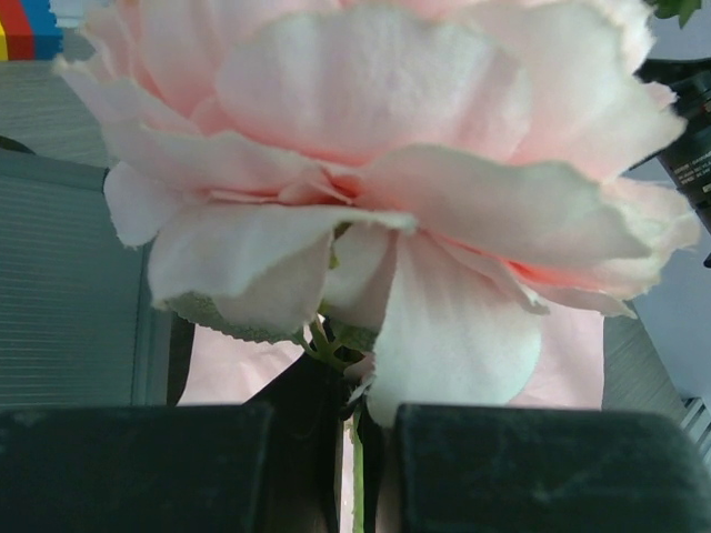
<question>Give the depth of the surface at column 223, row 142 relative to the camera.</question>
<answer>0.067m</answer>
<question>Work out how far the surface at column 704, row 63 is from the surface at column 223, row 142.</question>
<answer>0.462m</answer>
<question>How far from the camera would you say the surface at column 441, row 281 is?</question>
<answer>0.069m</answer>
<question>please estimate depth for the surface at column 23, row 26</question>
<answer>0.399m</answer>
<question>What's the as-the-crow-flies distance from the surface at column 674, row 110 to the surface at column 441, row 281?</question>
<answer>0.361m</answer>
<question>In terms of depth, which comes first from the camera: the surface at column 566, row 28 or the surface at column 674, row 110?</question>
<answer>The surface at column 566, row 28</answer>
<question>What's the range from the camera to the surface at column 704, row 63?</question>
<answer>0.384m</answer>
